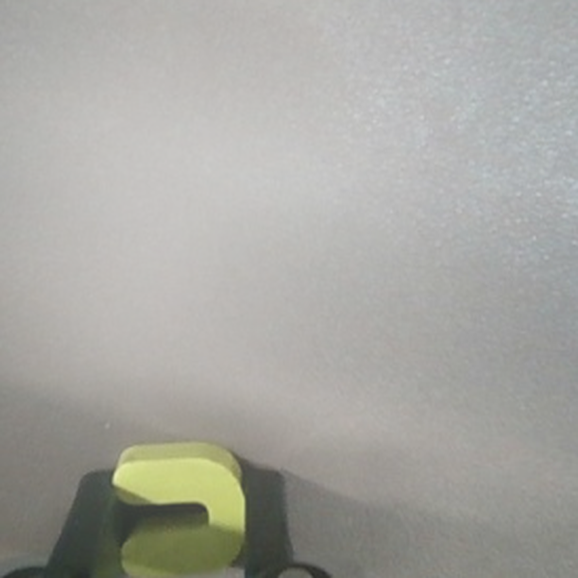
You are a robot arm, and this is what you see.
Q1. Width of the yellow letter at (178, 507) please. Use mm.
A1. 22

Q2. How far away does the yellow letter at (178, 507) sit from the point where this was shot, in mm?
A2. 153

